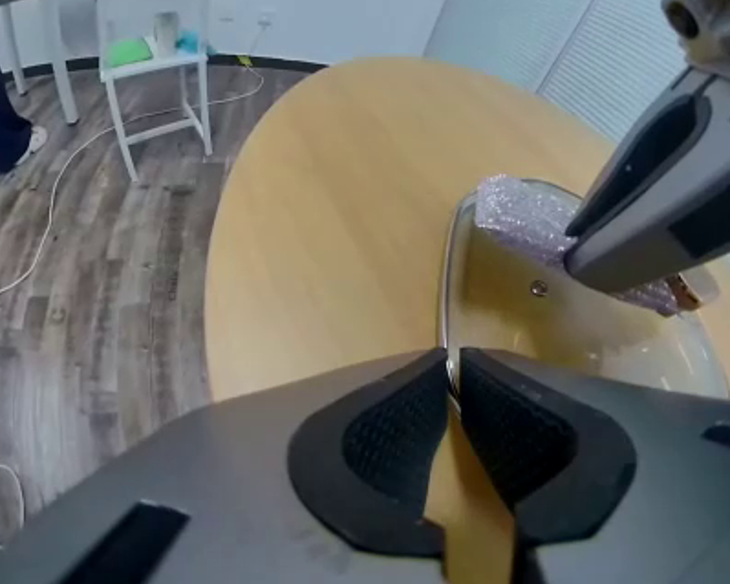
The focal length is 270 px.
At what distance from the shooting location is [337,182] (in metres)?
0.152

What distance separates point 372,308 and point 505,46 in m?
1.422

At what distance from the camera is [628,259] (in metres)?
0.065

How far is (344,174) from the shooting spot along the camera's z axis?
15.6 centimetres

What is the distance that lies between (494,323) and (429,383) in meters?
0.060

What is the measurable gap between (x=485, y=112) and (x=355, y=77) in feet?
0.544

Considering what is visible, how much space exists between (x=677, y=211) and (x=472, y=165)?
0.563ft

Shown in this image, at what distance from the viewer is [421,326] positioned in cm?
12.0

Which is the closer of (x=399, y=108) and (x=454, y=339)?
(x=454, y=339)

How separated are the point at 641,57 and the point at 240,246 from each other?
109.7 cm

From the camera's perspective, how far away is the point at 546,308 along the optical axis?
139 mm

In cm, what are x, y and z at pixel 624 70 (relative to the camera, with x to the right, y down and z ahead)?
(77.8, -66.1, 41.8)

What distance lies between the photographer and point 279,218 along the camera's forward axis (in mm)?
132

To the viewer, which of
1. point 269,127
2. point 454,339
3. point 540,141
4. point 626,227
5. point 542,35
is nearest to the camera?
point 626,227

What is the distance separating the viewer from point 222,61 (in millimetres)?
1497

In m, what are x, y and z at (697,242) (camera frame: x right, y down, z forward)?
(0.093, -0.007, 0.042)

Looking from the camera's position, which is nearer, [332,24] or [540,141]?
[540,141]

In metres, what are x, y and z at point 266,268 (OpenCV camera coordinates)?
(-0.041, -0.009, 0.119)

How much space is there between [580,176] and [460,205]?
7.87 inches

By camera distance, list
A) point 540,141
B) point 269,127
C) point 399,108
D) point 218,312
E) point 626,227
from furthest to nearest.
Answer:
1. point 540,141
2. point 399,108
3. point 269,127
4. point 218,312
5. point 626,227

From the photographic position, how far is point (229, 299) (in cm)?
11.0

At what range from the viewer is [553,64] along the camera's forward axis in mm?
641
